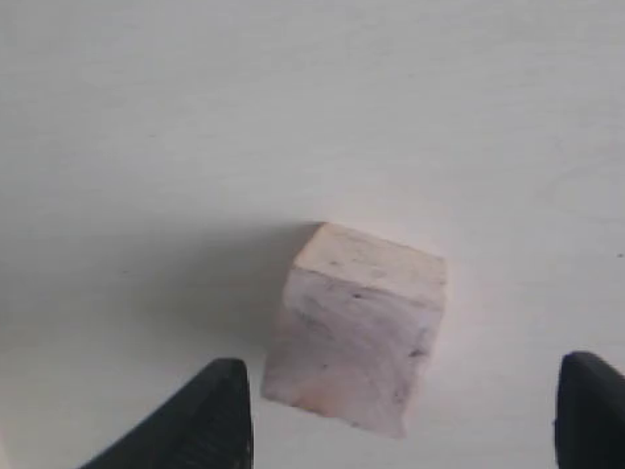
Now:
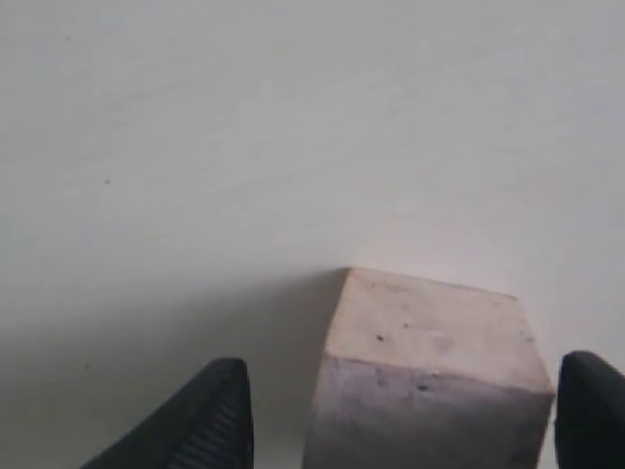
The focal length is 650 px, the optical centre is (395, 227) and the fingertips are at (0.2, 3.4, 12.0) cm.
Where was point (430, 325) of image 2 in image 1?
[372, 263]
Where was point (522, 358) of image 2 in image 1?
[431, 290]
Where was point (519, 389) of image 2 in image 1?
[421, 304]
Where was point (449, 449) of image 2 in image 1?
[367, 337]
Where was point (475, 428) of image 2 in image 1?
[386, 325]
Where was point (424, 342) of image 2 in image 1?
[365, 270]
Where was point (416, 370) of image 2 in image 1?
[353, 283]
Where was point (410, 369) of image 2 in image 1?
[349, 282]
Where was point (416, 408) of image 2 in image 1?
[351, 309]
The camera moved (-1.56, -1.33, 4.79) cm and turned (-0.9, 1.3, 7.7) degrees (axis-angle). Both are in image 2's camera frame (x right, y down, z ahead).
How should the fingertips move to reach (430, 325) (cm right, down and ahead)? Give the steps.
Match in image 1: (372, 263)
Lens distortion: small
Without the rotation = (372, 263) rotated by (0.9, -1.3, -7.7) degrees = (362, 257)
Parallax in x = 362 - 430 = -68 px
Pixels from centre = 362 - 395 = -33 px
Depth = (focal length * move right - pixels from centre * move ahead) / parallax = (650 * (-1.56) - (-33) * 4.79) / (-68) = (-1014 - (-158.07)) / (-68) = -855.93 / (-68) = 12.6 cm
Right of the camera = (x - centre x) * depth / focal length = (430 - 395) * 12.6 / 650 = 0.7 cm
Down from the camera = (y - centre y) * depth / focal length = (325 - 227) * 12.6 / 650 = 1.9 cm
Offset = (right, down, depth) - fingertips = (0.7, 1.9, 12.6) - (0.2, 3.4, 12.0) = (0.5, -1.5, 0.6) cm
Between the fingers? maybe
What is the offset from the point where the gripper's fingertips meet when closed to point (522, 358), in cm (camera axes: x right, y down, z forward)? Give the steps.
Match in image 1: (431, 290)
Lens distortion: small
Without the rotation = (431, 290) rotated by (0.9, -1.3, -7.7) degrees = (424, 275)
Parallax in x = 424 - 522 = -98 px
Pixels from centre = 424 - 395 = 29 px
Depth = (focal length * move right - pixels from centre * move ahead) / parallax = (650 * (-1.56) - 29 * 4.79) / (-98) = (-1014 - 138.91) / (-98) = -1152.91 / (-98) = 11.8 cm
Right of the camera = (x - centre x) * depth / focal length = (522 - 395) * 11.8 / 650 = 2.3 cm
Down from the camera = (y - centre y) * depth / focal length = (358 - 227) * 11.8 / 650 = 2.4 cm
Offset = (right, down, depth) - fingertips = (2.3, 2.4, 11.8) - (0.2, 3.4, 12.0) = (2.1, -1.0, -0.2) cm
Between the fingers? maybe
